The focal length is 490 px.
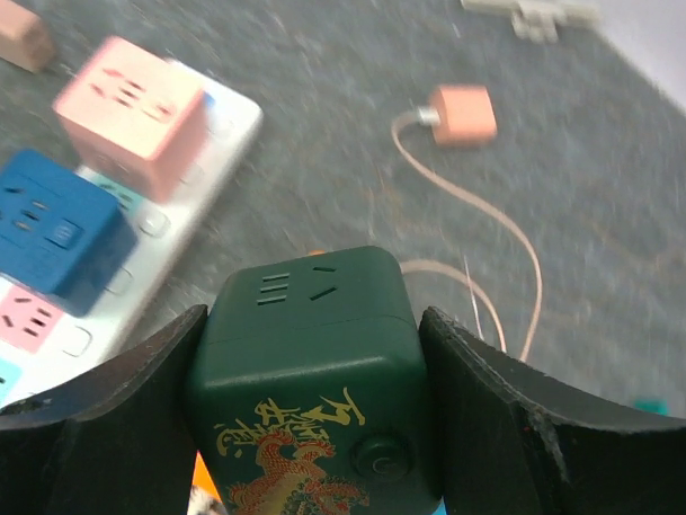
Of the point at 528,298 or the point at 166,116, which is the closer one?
the point at 166,116

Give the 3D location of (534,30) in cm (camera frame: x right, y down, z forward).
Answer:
(18.1, -21.5, 46.8)

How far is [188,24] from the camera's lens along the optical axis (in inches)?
15.20

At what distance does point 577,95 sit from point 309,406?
461mm

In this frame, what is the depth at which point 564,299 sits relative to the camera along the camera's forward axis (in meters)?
0.39

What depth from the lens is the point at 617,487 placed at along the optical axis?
0.184 feet

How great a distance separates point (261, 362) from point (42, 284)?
6.62 inches

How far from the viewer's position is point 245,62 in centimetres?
38.8

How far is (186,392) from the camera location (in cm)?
10.7

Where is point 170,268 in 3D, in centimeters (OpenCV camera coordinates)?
(-11.6, 0.8, 32.3)

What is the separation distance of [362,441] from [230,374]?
0.108ft

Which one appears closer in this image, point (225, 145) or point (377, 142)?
point (225, 145)

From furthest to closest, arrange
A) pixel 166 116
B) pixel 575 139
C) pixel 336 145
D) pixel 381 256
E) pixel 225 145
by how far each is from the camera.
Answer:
pixel 575 139, pixel 336 145, pixel 225 145, pixel 166 116, pixel 381 256

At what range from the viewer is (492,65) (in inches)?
17.66

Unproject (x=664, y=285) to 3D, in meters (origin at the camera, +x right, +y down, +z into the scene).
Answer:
(0.271, 0.024, 0.421)

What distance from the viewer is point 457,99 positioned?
1.284ft

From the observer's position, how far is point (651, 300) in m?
0.41

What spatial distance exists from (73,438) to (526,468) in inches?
2.53

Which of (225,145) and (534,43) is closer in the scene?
(225,145)

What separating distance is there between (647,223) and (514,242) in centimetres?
13.7

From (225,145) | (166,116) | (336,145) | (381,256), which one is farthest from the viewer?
(336,145)

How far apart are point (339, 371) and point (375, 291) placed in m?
0.03

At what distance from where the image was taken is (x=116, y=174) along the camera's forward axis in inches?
11.37
